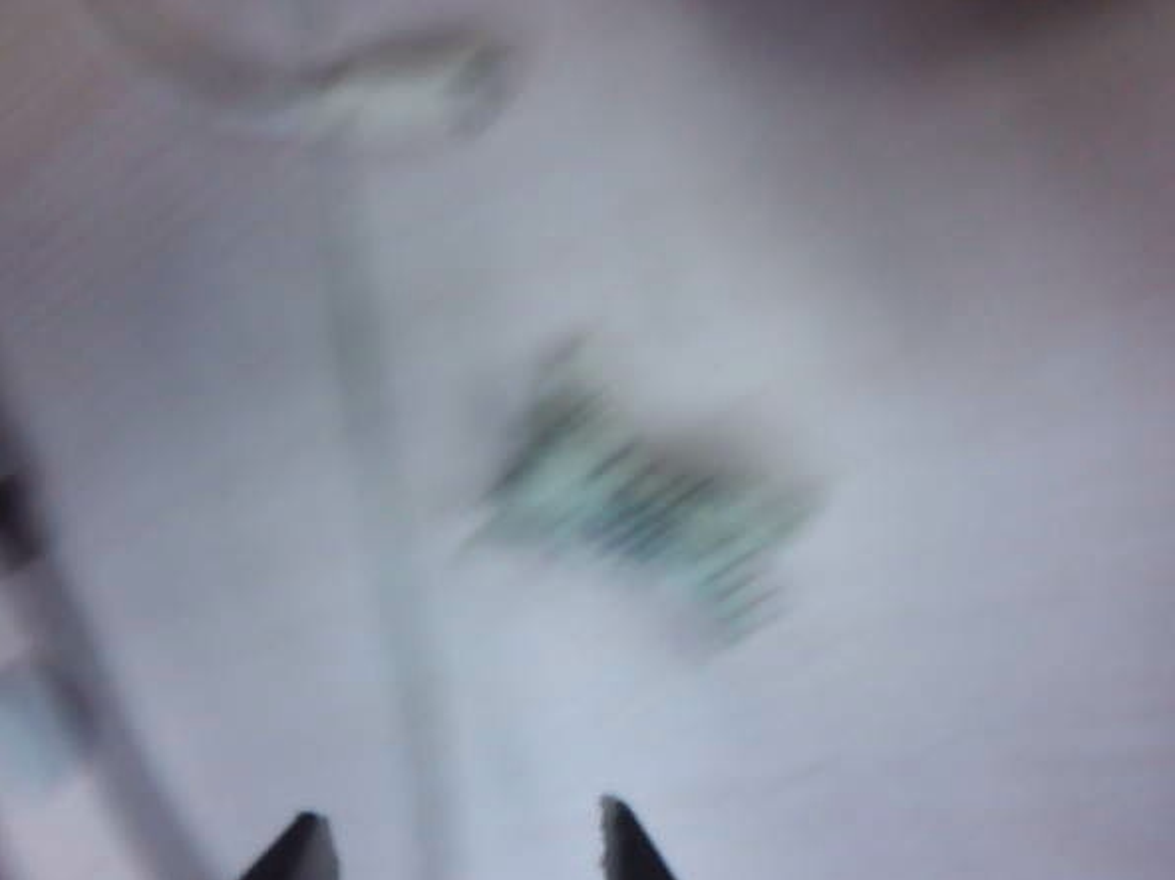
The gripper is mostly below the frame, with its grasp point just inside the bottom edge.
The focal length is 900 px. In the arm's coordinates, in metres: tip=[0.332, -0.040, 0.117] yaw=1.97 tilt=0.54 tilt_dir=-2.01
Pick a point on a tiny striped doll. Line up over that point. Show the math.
Tiny striped doll: at (643, 515)
Spot straight below the gripper: (679, 627)
Gap right in the image ≈ -0.008 m
Gap up in the image ≈ 0.022 m
Image right, in the arm's axes = (cos(yaw), sin(yaw)) = (cos(1.97), sin(1.97)) = (-0.389, 0.921)
Image up, in the arm's axes = (-sin(yaw), cos(yaw)) = (-0.921, -0.389)
Move = gap right × image right + gap up × image up = -0.008 × (-0.389, 0.921) + 0.022 × (-0.921, -0.389) = (-0.017, -0.016) m
Target = tip + move = (0.332, -0.040) + (-0.017, -0.016) = (0.315, -0.056) m
Length of the move = √((-0.017)² + (-0.016)²) = 0.023 m
Already lined up (within 0.02 m)? 0.023 ≥ 0.02, so no
